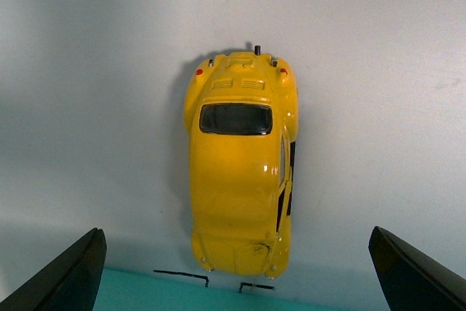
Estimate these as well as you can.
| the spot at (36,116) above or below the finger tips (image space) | Above. |
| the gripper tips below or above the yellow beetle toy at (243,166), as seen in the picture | Below. |
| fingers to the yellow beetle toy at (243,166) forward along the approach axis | 2 cm. |
